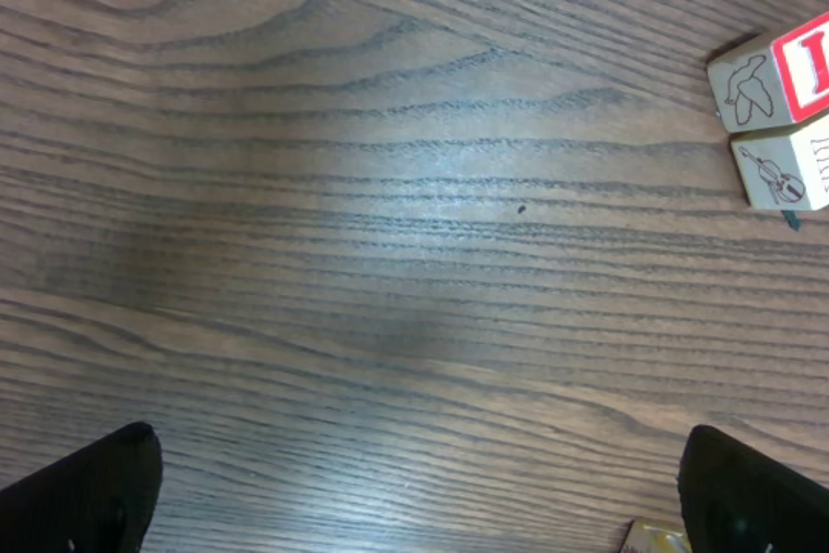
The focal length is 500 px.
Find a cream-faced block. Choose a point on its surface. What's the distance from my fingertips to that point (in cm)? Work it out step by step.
Where the fingertips would meet: at (409, 454), depth ≈ 9.5 cm
Cream-faced block: at (805, 162), depth ≈ 17.6 cm
Ahead = object depth - fingertip depth = 17.6 - 9.5 = 8.1 cm
Right of the fingertips ≈ 14.1 cm
Down from the fingertips ≈ -7.5 cm
Distance = √(ahead² + right² + down²) = √(8.1² + 14.1² + (-7.5)²) = 17.9 cm
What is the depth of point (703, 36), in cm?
19.4
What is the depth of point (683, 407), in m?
0.22
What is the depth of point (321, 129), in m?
0.18
